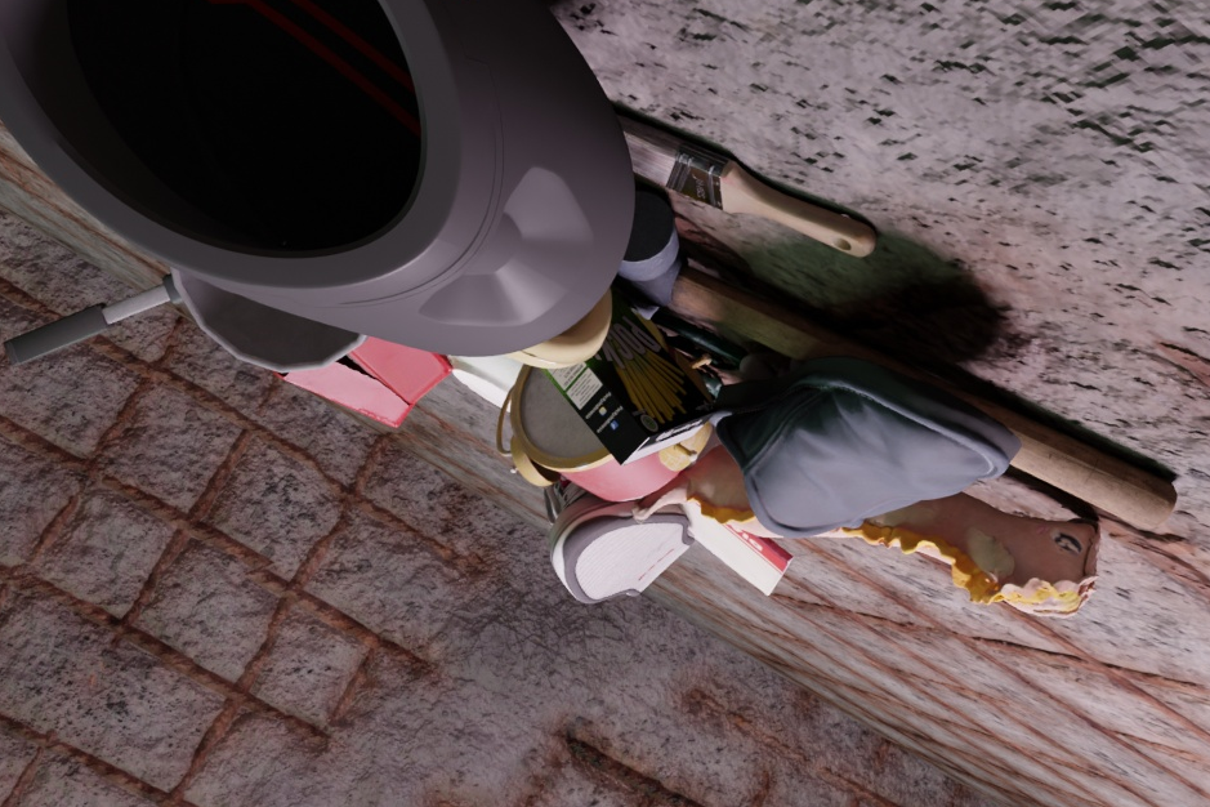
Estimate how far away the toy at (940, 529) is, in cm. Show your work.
Edges: (648, 499), (1091, 594)
True size ≈ 28.5 cm
Size in pixels = √((1091 − 648)² + (594 − 499)²) = 453 px
Focal length ≈ 1180 px
Depth = focal length × true size / size in pixels = 1180 × 28.5 / 453 = 74.2 cm
